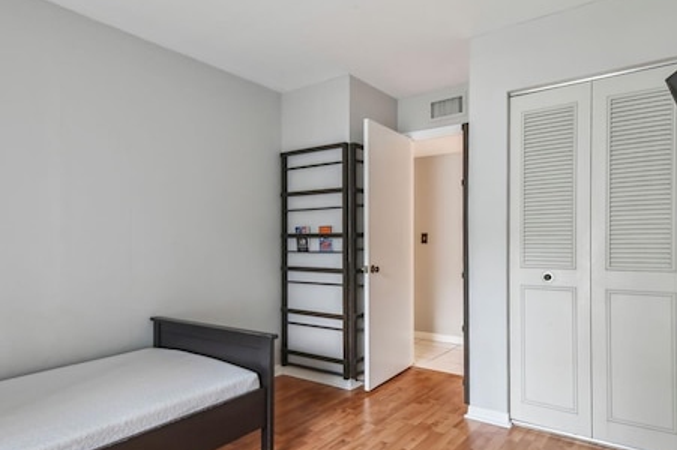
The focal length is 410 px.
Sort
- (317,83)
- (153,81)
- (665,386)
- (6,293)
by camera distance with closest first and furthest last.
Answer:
(665,386) < (6,293) < (153,81) < (317,83)

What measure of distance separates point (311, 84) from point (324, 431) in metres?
2.78

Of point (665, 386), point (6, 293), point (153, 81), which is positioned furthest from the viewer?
point (153, 81)

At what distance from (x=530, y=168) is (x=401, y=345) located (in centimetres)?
193

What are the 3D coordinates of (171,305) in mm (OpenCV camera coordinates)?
(-1160, 572, 3051)

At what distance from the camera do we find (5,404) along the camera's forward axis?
6.20ft

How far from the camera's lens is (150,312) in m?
2.92

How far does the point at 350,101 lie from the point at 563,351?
2.47m

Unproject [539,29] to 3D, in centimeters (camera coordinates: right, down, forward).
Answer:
(126, -122, 242)

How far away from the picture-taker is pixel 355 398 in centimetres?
313

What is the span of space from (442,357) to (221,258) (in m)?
2.35

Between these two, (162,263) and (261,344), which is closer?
(261,344)

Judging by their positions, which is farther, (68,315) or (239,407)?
(68,315)

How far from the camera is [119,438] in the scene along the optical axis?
5.82 ft

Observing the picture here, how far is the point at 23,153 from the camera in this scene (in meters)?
2.42

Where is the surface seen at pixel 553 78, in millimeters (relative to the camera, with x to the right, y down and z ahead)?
(1314, -892, 2353)

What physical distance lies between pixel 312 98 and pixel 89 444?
9.51 ft

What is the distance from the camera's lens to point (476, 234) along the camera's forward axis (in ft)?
8.74

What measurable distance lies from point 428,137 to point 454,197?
1.19 metres

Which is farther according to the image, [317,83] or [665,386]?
[317,83]

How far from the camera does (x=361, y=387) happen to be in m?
3.35

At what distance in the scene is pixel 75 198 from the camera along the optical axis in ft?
8.54

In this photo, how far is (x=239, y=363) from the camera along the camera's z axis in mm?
2387
